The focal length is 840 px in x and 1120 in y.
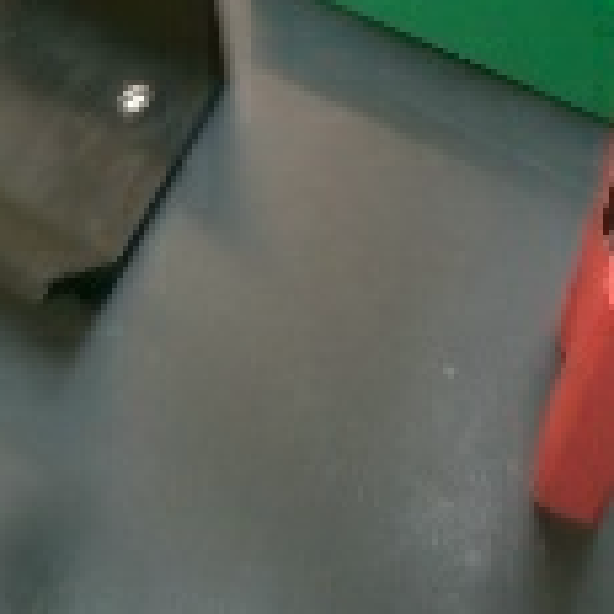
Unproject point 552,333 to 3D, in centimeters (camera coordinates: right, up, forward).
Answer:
(8.7, -0.7, 29.1)

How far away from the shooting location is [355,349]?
0.962ft

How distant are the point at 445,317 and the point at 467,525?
5.6 cm

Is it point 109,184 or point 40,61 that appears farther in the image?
point 40,61

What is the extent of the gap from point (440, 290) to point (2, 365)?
0.151 m

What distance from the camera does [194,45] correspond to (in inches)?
12.79

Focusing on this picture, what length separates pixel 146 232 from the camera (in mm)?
315

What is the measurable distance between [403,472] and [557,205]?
0.327 feet

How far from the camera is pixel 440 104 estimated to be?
1.080 feet

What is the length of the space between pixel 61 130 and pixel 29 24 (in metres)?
0.045

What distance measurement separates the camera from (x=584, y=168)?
315 millimetres

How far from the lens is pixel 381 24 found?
34.3 centimetres

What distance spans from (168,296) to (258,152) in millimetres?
55

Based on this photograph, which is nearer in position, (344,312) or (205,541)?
(205,541)

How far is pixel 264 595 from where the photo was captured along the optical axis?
266 millimetres

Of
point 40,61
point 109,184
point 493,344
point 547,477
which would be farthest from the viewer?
point 40,61

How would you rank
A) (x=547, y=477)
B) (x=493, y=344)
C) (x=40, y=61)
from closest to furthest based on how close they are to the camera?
1. (x=547, y=477)
2. (x=493, y=344)
3. (x=40, y=61)

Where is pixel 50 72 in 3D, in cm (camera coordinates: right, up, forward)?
(-10.0, 7.0, 33.5)

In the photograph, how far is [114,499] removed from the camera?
28.0 cm

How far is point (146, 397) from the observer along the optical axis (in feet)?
0.956

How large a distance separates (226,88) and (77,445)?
119mm

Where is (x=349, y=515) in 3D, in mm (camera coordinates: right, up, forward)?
(14, -49, 273)

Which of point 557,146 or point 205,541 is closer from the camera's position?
point 205,541
